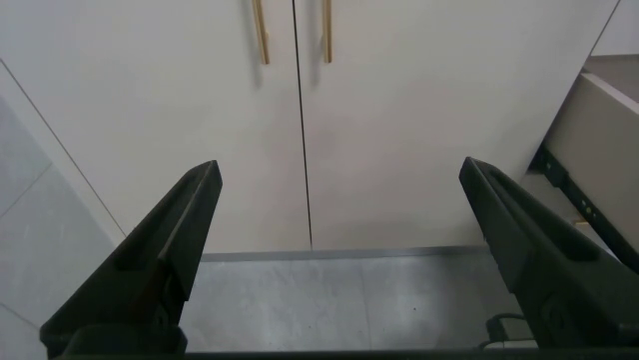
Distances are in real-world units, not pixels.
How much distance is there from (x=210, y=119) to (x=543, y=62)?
1.522 ft

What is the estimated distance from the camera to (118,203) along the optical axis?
0.580m

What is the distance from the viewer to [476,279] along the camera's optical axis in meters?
0.743

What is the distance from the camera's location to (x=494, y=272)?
75.7cm

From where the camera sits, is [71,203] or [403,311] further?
[403,311]

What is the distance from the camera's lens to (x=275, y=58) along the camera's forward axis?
416 millimetres

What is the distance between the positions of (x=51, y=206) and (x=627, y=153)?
2.702ft

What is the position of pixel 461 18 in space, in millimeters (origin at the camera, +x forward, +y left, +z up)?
(390, -172, 198)

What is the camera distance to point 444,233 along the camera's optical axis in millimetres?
682

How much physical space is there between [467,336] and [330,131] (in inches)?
19.83

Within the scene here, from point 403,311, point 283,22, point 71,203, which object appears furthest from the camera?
point 403,311

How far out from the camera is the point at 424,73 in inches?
17.22

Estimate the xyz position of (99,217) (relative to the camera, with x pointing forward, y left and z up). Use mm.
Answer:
(601, 404, -63)

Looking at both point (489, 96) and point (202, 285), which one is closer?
point (489, 96)

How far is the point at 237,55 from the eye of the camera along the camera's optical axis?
411 mm

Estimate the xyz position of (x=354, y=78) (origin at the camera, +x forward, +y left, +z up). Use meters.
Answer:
(0.439, -0.049, 0.141)

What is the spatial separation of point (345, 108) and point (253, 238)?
339 mm

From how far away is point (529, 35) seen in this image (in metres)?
0.408

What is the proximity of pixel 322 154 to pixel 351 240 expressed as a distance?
0.239 m

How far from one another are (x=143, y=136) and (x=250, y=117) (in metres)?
0.166

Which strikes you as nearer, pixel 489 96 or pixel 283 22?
pixel 283 22

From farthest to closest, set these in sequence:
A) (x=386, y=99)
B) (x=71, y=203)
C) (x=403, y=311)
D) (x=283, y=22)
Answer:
(x=403, y=311)
(x=71, y=203)
(x=386, y=99)
(x=283, y=22)

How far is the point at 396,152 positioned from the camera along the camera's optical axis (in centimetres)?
53.0
